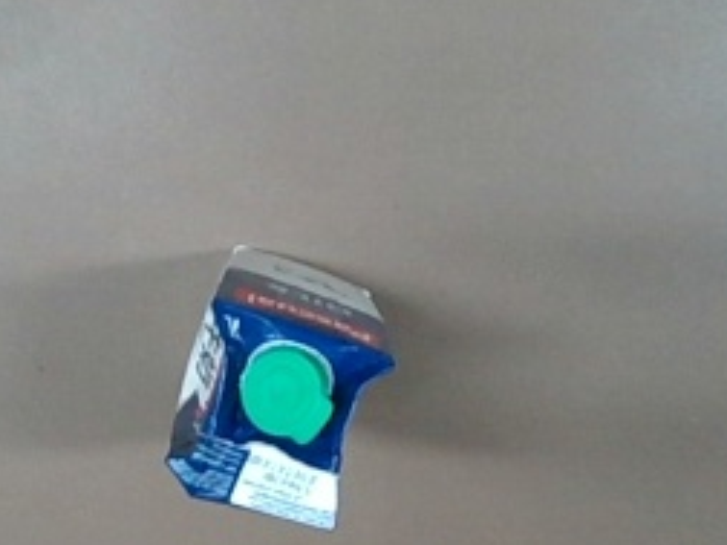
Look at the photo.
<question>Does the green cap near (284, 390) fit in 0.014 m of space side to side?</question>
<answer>No.</answer>
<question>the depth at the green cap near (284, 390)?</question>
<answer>About 40.2 cm.</answer>
